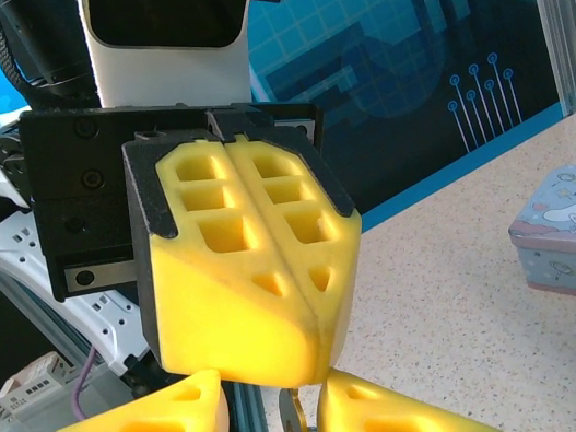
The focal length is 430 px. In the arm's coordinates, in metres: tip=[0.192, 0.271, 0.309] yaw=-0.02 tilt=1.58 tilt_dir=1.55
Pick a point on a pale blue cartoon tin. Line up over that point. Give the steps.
Pale blue cartoon tin: pixel (563, 231)
Going straight down, the gripper lands at: (273, 394)
Offset right in the image ≈ 0.200 m
Offset up in the image ≈ 0.297 m
Image right, in the arm's axes = (cos(yaw), sin(yaw)) = (cos(-0.02), sin(-0.02)) = (1.000, -0.020)
Image up, in the arm's axes = (-sin(yaw), cos(yaw)) = (0.020, 1.000)
Move = offset right * image right + offset up * image up = 0.200 * (1.000, -0.020) + 0.297 * (0.020, 1.000) = (0.206, 0.293) m
New position = tip + move = (0.192, 0.271) + (0.206, 0.293) = (0.398, 0.564) m
Length of the move = sqrt(0.206^2 + 0.293^2) = 0.358 m
Lined up to begin with (within 0.02 m)? 0.358 >= 0.02, so no
